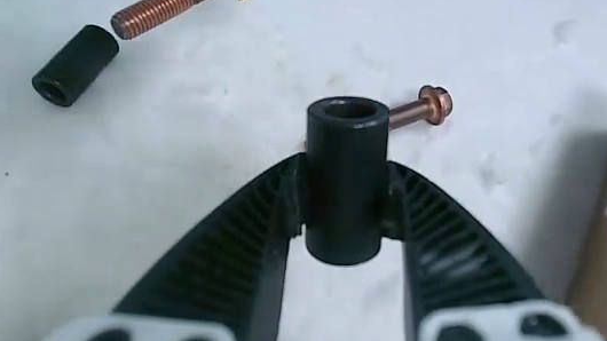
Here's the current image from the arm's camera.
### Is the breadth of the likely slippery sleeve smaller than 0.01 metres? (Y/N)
N.

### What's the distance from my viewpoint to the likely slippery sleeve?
Approximately 0.129 metres.

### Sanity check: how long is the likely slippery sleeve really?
Approximately 0.044 metres.

